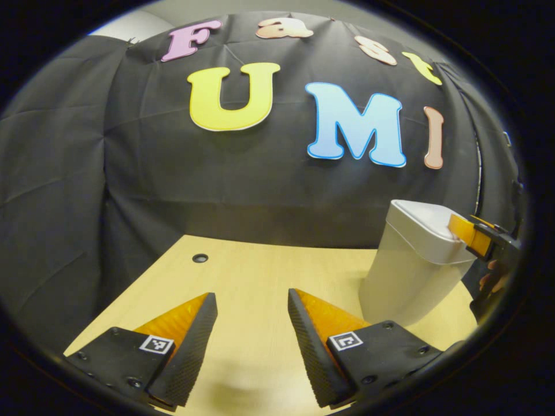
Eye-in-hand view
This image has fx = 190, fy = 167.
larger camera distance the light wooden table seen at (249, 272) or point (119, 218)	Point (119, 218).
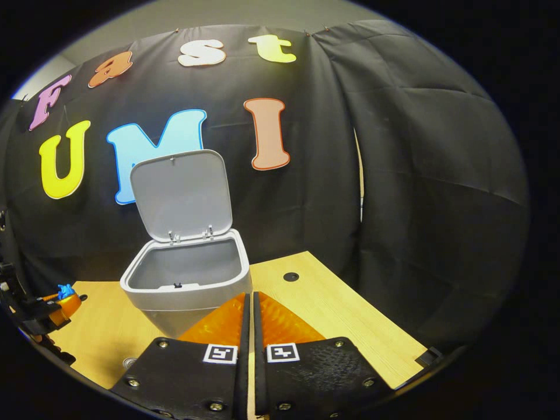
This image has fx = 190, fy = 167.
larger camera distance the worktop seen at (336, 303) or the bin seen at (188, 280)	The worktop.
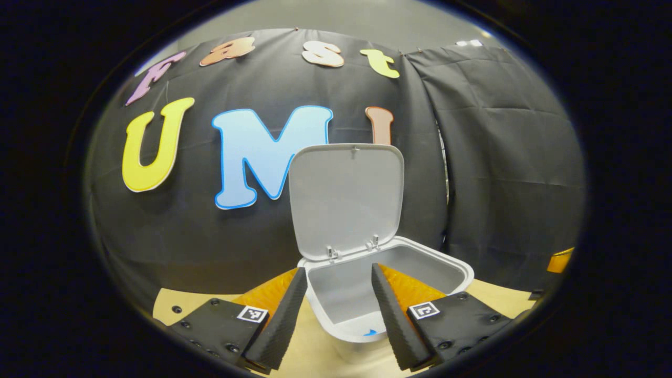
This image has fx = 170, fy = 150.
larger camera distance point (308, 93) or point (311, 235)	Point (308, 93).
